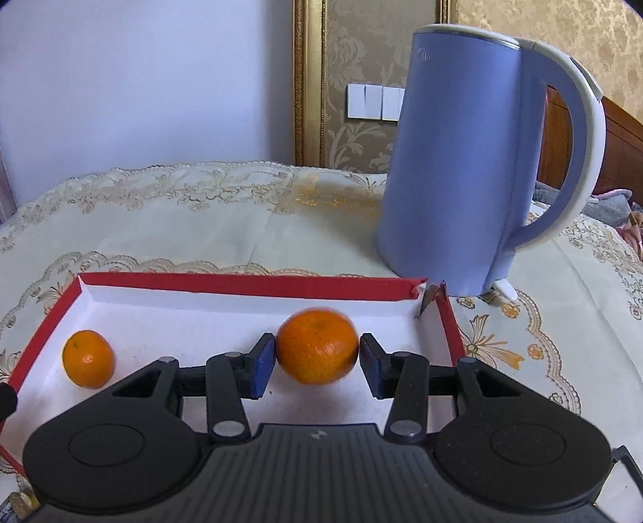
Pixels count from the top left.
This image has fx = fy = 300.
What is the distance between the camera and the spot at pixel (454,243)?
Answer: 23.4 centimetres
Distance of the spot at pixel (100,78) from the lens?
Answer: 60.2 centimetres
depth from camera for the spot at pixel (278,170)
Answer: 50.5 centimetres
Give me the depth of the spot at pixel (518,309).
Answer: 24.4 centimetres
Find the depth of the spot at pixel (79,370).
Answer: 14.8 centimetres
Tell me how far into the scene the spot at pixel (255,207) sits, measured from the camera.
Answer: 39.0 centimetres
